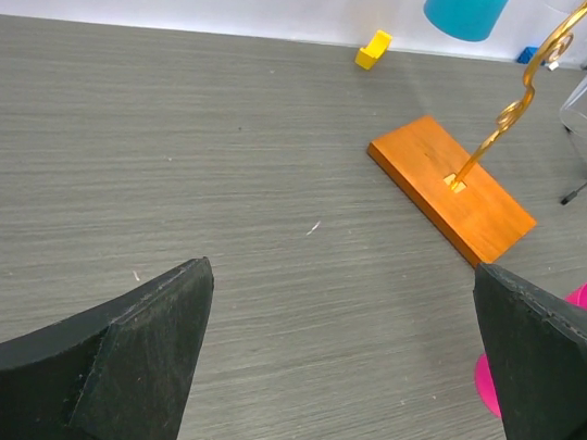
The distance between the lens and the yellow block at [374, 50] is 70 cm.
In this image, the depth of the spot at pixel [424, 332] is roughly 48 cm.
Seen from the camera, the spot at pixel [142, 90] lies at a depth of 59 cm.
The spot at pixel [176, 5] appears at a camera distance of 65 cm.
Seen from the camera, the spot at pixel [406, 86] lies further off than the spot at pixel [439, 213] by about 16 cm.
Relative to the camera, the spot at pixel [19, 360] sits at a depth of 7 cm.
